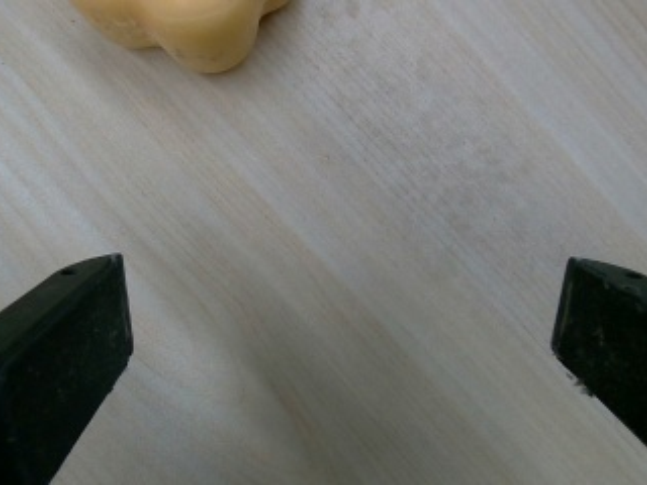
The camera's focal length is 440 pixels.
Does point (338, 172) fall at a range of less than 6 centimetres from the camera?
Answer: No
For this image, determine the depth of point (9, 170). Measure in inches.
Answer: 5.0 inches
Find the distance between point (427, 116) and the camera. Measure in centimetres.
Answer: 14.0 centimetres
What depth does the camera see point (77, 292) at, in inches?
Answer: 2.8 inches
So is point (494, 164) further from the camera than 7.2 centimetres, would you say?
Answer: Yes
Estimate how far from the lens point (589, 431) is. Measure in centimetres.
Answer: 14.4 centimetres
